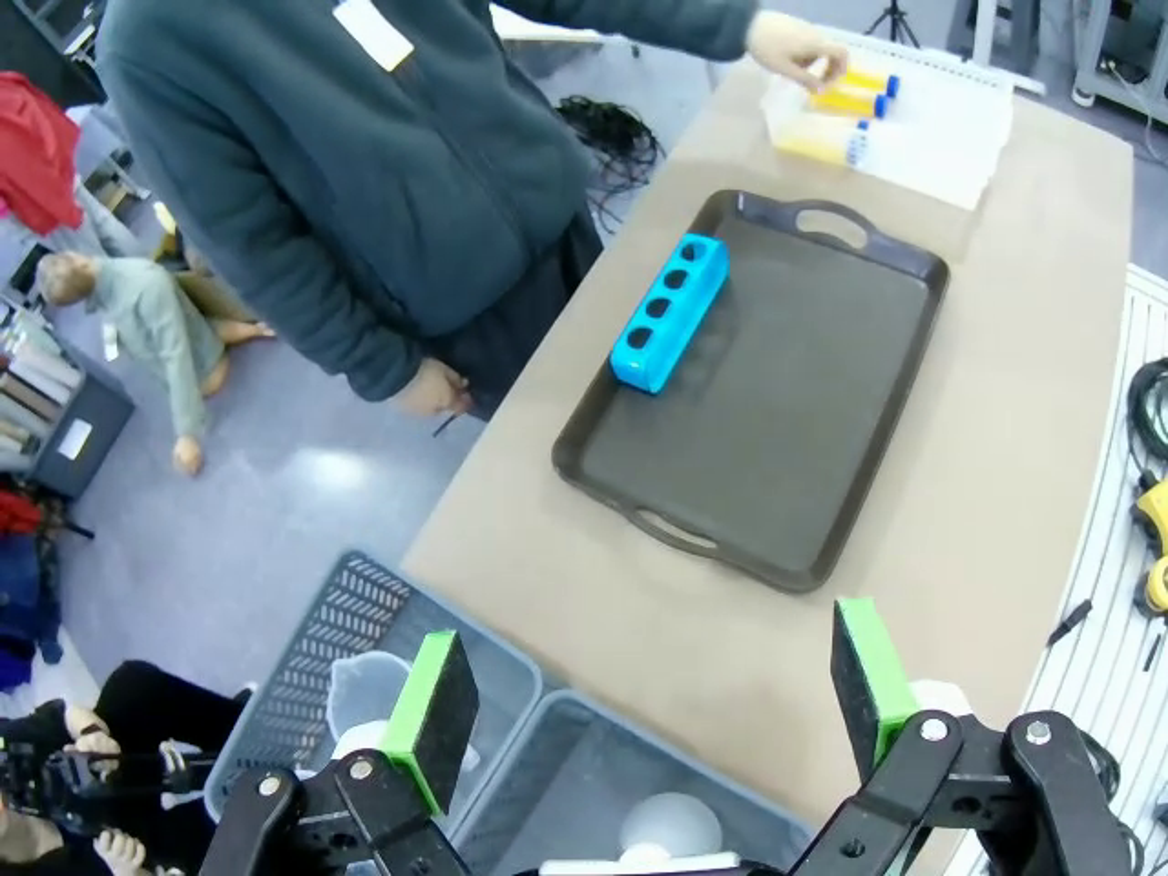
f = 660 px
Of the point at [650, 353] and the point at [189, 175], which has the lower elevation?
The point at [650, 353].
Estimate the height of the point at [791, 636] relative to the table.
Approx. 0.0 centimeters.
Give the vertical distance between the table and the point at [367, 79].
Approx. 30.6 centimeters.
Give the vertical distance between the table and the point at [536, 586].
Approx. 0.0 centimeters.
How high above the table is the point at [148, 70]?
Approx. 44.7 centimeters.
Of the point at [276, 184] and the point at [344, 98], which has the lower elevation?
The point at [276, 184].
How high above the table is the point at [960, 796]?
Approx. 48.5 centimeters.
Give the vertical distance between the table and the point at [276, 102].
Approx. 34.7 centimeters.
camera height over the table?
Approx. 59.1 centimeters.
